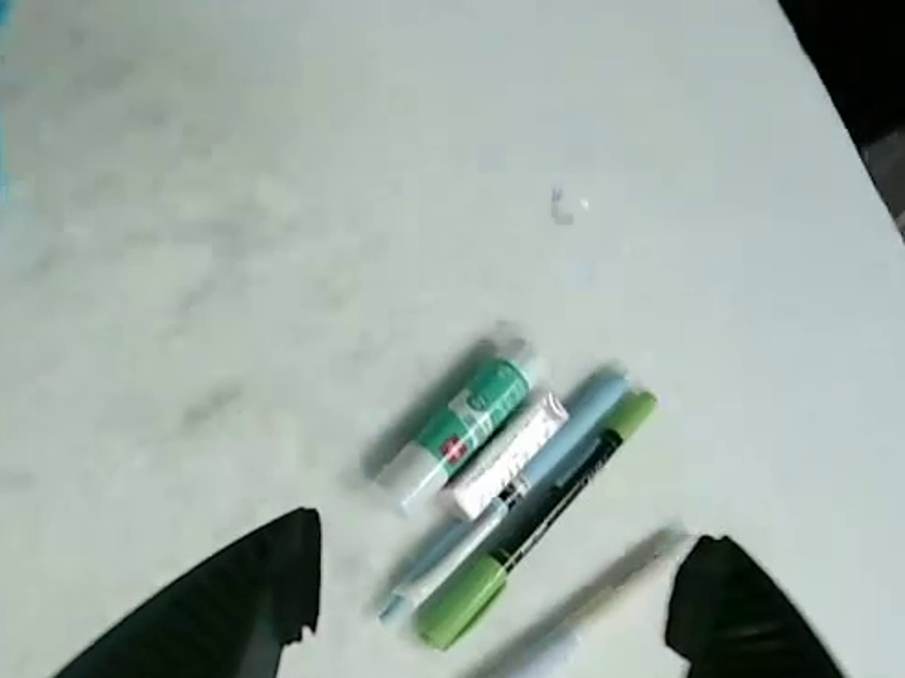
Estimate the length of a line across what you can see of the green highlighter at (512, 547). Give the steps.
True size: about 14.1 cm
Opposite edges: (423, 640), (656, 401)
Size in pixels = sqrt((656 - 423)^2 + (640 - 401)^2) = 334 px
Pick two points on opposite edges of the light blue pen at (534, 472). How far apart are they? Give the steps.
True size: about 14.0 cm
Opposite edges: (393, 620), (625, 378)
Size in pixels = sqrt((625 - 393)^2 + (620 - 378)^2) = 335 px
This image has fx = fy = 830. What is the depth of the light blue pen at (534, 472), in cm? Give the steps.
Depth = focal length * true size / size in pixels = 830 * 14.0 / 335 = 34.7 cm
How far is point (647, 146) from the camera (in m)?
0.37
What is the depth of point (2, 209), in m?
0.27
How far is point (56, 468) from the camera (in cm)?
27.5
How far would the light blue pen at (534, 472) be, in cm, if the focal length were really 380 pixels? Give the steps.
Depth = focal length * true size / size in pixels = 380 * 14.0 / 335 = 15.9 cm
